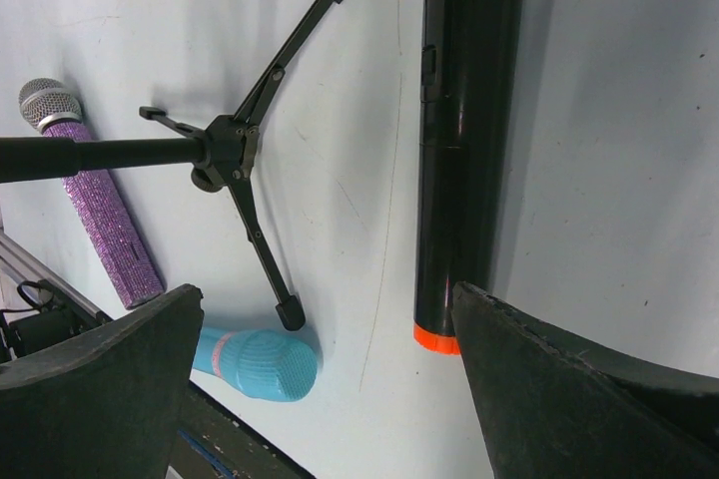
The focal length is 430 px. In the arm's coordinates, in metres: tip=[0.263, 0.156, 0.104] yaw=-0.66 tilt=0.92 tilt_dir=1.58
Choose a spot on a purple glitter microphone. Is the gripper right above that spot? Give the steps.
Purple glitter microphone: pixel (49, 104)
Spot straight below the gripper: (414, 256)
Error right in the image ≈ -0.364 m
Error up in the image ≈ 0.089 m
Image right, in the arm's axes = (cos(yaw), sin(yaw)) = (cos(-0.66), sin(-0.66)) = (0.790, -0.613)
Image up, in the arm's axes = (-sin(yaw), cos(yaw)) = (0.613, 0.790)
Move = error right × image right + error up × image up = -0.364 × (0.790, -0.613) + 0.089 × (0.613, 0.790) = (-0.233, 0.293) m
Goal = tip + move = (0.263, 0.156) + (-0.233, 0.293) = (0.030, 0.449) m
Distance to move = √((-0.233)² + 0.293²) = 0.374 m
Lined up (within 0.02 m)? 0.374 ≥ 0.02, so no
